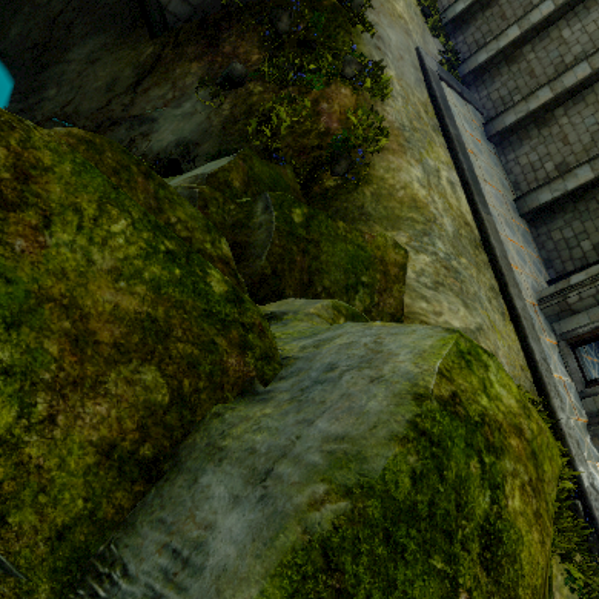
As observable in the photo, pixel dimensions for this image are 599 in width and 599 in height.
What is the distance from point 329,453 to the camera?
2530 mm

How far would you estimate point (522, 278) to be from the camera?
578 inches

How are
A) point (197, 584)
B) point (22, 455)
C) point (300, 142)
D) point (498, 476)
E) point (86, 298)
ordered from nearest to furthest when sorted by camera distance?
point (197, 584)
point (22, 455)
point (498, 476)
point (86, 298)
point (300, 142)

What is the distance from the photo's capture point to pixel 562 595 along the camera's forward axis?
9.03m

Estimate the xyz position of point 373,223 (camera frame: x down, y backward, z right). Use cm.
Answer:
(-173, -1194, 169)

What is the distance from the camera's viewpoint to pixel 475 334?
10.3m

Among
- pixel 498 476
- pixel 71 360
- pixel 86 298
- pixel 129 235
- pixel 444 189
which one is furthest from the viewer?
pixel 444 189

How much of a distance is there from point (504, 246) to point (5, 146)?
13.8 metres

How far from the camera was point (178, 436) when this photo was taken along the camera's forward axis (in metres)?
3.12

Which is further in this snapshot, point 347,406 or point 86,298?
point 86,298

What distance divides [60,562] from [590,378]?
1507cm

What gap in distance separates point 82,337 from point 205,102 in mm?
11102

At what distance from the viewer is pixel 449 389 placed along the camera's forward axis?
292 cm

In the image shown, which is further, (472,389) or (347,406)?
(472,389)

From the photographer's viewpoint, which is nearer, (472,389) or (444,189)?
(472,389)

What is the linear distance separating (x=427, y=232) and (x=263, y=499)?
10.6 m

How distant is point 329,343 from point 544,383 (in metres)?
9.88

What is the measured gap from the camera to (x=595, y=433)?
12.8 metres

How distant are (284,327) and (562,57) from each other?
18370mm

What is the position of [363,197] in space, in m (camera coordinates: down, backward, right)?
(-2.39, -12.19, 1.46)

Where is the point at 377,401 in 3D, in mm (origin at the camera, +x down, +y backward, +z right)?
(585, -2783, 426)

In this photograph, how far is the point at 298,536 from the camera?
220cm

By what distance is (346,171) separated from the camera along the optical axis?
1224 centimetres
